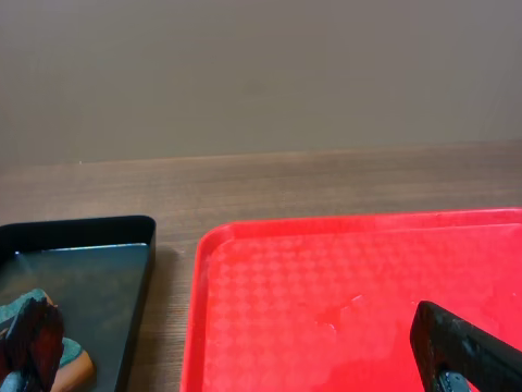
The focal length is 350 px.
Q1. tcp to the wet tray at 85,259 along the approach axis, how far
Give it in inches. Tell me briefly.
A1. That'd be 9.5 inches.

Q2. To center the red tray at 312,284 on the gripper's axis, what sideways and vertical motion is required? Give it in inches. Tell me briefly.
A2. Go 2.9 inches to the right and 5.8 inches down.

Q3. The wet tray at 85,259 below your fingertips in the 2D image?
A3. No.

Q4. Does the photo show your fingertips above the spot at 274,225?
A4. No.

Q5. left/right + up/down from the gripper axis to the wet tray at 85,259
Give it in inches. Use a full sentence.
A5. The gripper should go 6.4 inches to the left and 6.1 inches down.

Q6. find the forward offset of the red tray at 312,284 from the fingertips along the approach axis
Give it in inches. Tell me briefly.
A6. 7.6 inches ahead.

